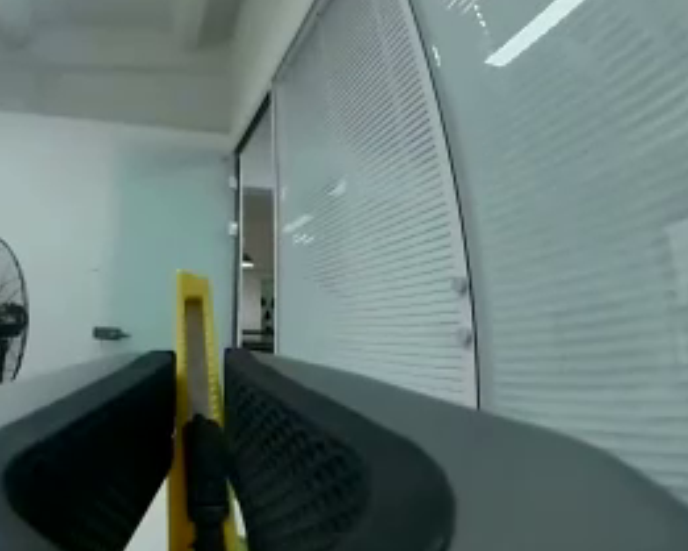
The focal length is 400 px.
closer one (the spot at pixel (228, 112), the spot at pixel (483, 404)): spot at pixel (483, 404)
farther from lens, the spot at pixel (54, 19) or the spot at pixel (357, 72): spot at pixel (54, 19)
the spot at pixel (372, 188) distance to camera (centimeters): 115
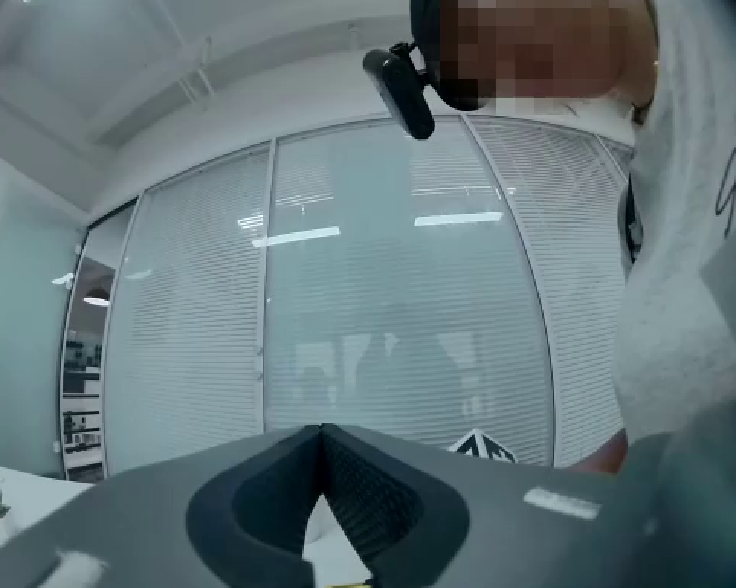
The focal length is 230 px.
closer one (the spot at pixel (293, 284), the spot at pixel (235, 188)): spot at pixel (293, 284)
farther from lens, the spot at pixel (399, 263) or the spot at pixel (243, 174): spot at pixel (243, 174)
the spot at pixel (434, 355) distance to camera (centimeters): 77
